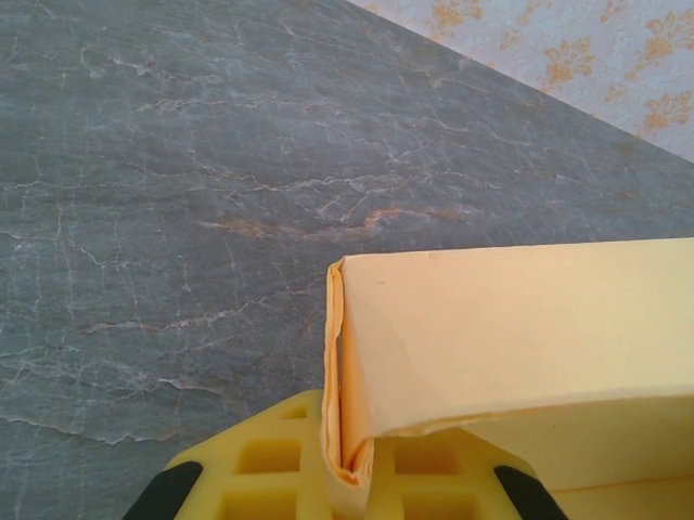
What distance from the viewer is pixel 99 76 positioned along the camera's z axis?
236 millimetres

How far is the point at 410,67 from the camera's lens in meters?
0.38

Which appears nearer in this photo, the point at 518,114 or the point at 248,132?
the point at 248,132

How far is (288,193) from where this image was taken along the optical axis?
24.1 centimetres

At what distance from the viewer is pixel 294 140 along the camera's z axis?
0.880 ft

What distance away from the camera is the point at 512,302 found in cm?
7.1

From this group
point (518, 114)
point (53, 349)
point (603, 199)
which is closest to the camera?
point (53, 349)

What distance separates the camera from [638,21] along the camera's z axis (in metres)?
0.42

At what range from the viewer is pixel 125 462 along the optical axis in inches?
5.65

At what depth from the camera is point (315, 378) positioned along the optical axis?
186mm

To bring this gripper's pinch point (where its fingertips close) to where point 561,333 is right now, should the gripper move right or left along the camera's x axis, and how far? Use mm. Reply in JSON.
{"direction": "right", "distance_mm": 33}

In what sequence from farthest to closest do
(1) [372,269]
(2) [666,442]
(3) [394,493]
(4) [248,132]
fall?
(4) [248,132] > (2) [666,442] > (1) [372,269] > (3) [394,493]

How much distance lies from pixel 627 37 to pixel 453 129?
0.796 ft

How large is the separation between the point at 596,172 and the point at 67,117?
43.5cm

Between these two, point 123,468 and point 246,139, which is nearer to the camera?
point 123,468

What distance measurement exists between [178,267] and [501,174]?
26.2cm

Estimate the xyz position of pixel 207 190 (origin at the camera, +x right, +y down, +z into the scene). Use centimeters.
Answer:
(-6.9, -3.7, 22.0)

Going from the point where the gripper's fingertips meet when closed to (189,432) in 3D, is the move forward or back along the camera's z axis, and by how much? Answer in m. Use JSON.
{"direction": "forward", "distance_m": 0.062}

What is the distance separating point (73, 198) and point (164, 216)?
0.04m

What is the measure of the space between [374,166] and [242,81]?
104 mm

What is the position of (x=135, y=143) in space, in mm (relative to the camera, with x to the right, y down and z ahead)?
(-107, -61, 220)

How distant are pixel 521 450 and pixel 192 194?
181mm

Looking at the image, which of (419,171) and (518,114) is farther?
(518,114)

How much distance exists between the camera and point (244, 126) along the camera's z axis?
0.846 feet

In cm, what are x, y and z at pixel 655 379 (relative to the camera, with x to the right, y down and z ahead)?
(4.4, 1.7, 5.9)

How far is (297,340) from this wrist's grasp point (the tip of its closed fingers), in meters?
0.10

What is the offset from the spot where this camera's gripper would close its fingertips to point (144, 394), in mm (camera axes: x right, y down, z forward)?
(-74, 15, 64)
